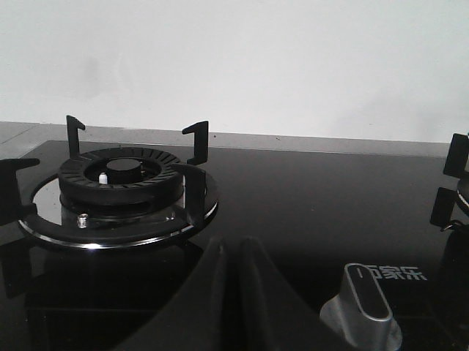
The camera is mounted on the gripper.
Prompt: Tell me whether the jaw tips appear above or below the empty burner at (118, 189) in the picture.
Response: below

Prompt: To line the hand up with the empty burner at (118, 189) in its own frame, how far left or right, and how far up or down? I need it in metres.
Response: left 0.092; down 0.053

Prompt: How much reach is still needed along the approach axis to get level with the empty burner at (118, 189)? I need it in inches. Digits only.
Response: 6.8

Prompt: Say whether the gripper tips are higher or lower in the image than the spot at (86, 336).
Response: higher

